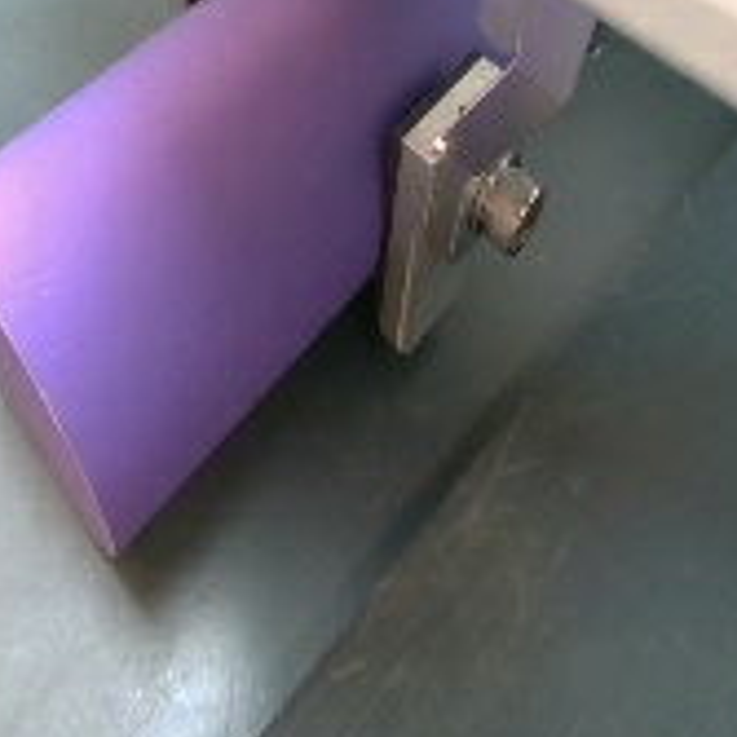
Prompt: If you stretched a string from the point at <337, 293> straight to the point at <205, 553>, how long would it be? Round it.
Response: 5 centimetres

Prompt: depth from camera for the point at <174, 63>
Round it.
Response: 12 centimetres

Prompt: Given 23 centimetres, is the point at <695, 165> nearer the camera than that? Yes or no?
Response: yes

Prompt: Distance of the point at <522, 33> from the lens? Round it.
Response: 12 centimetres

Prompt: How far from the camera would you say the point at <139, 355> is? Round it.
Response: 11 centimetres

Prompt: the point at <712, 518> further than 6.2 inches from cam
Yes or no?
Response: no

